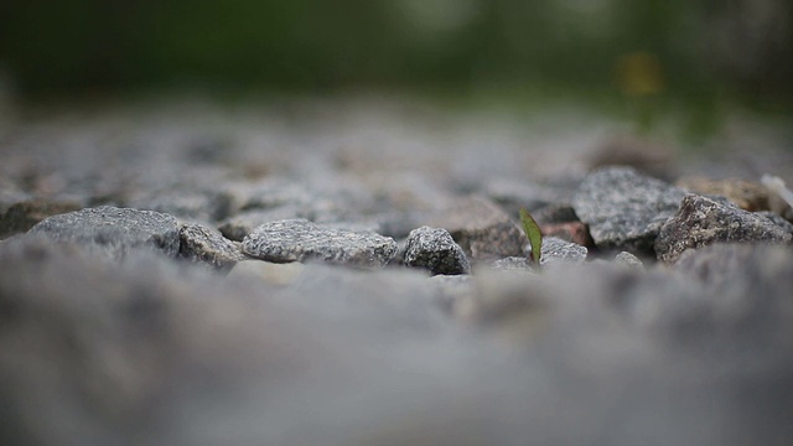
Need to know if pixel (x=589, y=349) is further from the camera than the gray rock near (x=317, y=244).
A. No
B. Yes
A.
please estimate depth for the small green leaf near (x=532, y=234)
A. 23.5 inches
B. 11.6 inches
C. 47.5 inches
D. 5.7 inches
B.
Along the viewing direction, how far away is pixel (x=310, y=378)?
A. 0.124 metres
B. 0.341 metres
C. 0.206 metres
C.
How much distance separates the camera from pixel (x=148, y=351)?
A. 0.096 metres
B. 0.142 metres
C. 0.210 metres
C.
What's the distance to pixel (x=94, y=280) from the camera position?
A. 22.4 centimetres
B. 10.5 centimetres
A.
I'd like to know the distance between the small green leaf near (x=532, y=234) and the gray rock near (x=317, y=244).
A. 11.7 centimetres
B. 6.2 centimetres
B.
